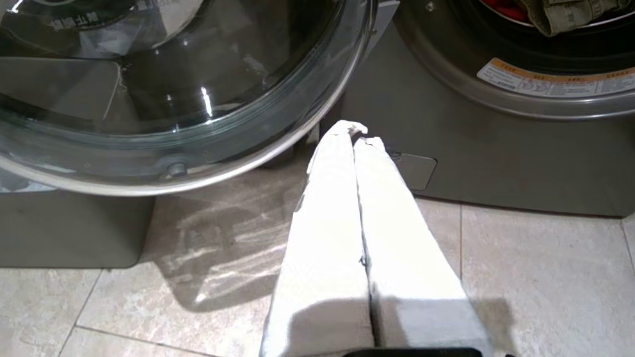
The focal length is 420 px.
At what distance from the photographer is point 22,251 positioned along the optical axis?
2.336 ft

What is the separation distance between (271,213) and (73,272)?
0.387 metres

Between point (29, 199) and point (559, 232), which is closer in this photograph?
point (29, 199)

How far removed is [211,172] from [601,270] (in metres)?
0.793

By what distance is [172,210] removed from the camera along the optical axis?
855 millimetres

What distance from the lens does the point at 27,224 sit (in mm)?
631

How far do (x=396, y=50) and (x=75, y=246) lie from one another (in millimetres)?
612

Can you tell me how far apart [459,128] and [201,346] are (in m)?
0.570

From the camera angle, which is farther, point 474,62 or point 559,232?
point 559,232

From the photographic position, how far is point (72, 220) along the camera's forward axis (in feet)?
2.057

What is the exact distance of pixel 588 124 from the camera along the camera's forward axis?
2.141 feet

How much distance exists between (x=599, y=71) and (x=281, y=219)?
23.46 inches

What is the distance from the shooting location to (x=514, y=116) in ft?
2.150

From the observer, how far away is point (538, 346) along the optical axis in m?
0.728

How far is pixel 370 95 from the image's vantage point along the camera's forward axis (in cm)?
67.3

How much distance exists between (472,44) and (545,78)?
12.8cm

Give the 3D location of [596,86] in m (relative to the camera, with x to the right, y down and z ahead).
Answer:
(0.416, -0.138, 0.619)

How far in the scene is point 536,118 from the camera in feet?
2.137

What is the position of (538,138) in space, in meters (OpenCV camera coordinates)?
(0.363, -0.066, 0.689)

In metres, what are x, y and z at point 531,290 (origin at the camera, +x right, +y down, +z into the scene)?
(0.398, 0.208, 0.783)
